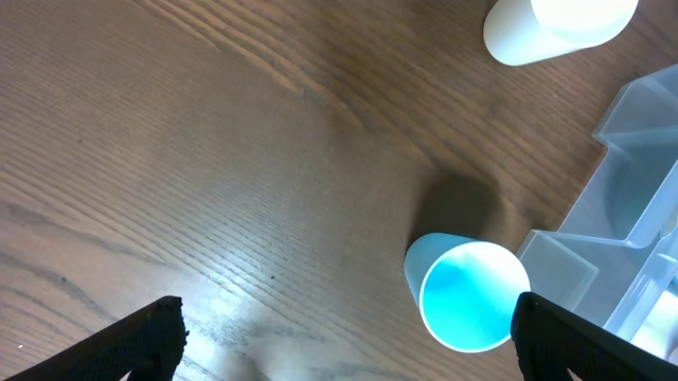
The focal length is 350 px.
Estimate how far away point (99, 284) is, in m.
0.290
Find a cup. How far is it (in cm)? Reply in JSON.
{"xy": [537, 30], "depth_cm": 22.4}
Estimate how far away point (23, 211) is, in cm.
28.0
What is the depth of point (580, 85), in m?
0.311
